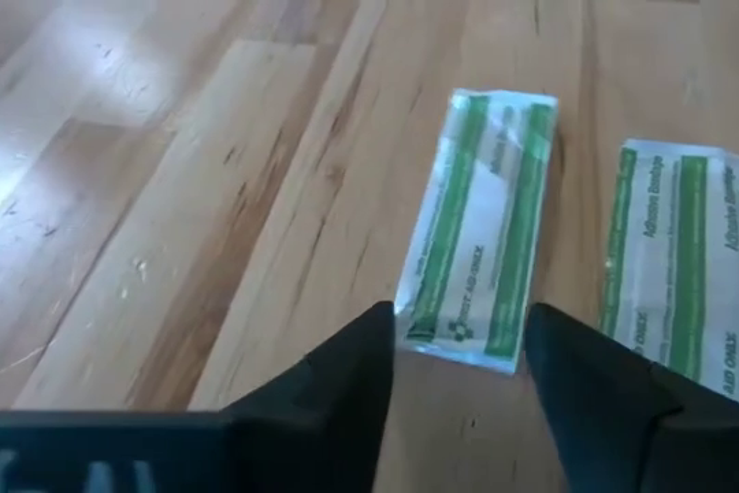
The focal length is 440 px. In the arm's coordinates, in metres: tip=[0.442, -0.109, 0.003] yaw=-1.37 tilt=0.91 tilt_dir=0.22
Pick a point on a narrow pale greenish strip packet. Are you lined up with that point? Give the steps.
Narrow pale greenish strip packet: pixel (468, 269)
Where the gripper would land if lowered vertically: (471, 329)
Offset right in the image ~ -0.001 m
Offset up in the image ~ 0.006 m
Image right, in the arm's axes = (cos(yaw), sin(yaw)) = (cos(-1.37), sin(-1.37)) = (0.199, -0.980)
Image up, in the arm's axes = (-sin(yaw), cos(yaw)) = (0.980, 0.199)
Move = offset right * image right + offset up * image up = -0.001 * (0.199, -0.980) + 0.006 * (0.980, 0.199) = (0.006, 0.002) m
Target = tip + move = (0.442, -0.109) + (0.006, 0.002) = (0.448, -0.107) m
Distance to move = sqrt(0.006**2 + 0.002**2) = 0.006 m
Lined up (within 0.02 m)? 0.006 < 0.02, so yes
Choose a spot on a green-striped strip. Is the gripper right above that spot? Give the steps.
Green-striped strip: pixel (434, 281)
Where the gripper would land if lowered vertically: (471, 329)
Offset right in the image ~ -0.008 m
Offset up in the image ~ 0.004 m
Image right, in the arm's axes = (cos(yaw), sin(yaw)) = (cos(-1.37), sin(-1.37)) = (0.199, -0.980)
Image up, in the arm's axes = (-sin(yaw), cos(yaw)) = (0.980, 0.199)
Move = offset right * image right + offset up * image up = -0.008 * (0.199, -0.980) + 0.004 * (0.980, 0.199) = (0.002, 0.009) m
Target = tip + move = (0.442, -0.109) + (0.002, 0.009) = (0.444, -0.100) m
Distance to move = sqrt(0.002**2 + 0.009**2) = 0.009 m
Lined up (within 0.02 m)? 0.009 < 0.02, so yes
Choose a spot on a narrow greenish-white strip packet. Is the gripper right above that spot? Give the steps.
Narrow greenish-white strip packet: pixel (690, 312)
Where the gripper would land if lowered vertically: (471, 329)
Offset right in the image ~ 0.044 m
Offset up in the image ~ -0.005 m (measured in the arm's xy plane; from this camera angle, the point appears above the landing spot)
Image right, in the arm's axes = (cos(yaw), sin(yaw)) = (cos(-1.37), sin(-1.37)) = (0.199, -0.980)
Image up, in the arm's axes = (-sin(yaw), cos(yaw)) = (0.980, 0.199)
Move = offset right * image right + offset up * image up = 0.044 * (0.199, -0.980) + (-0.005) * (0.980, 0.199) = (0.004, -0.044) m
Target = tip + move = (0.442, -0.109) + (0.004, -0.044) = (0.446, -0.153) m
Distance to move = sqrt(0.004**2 + (-0.044)**2) = 0.044 m
Lined up (within 0.02 m)? 0.044 >= 0.02, so no
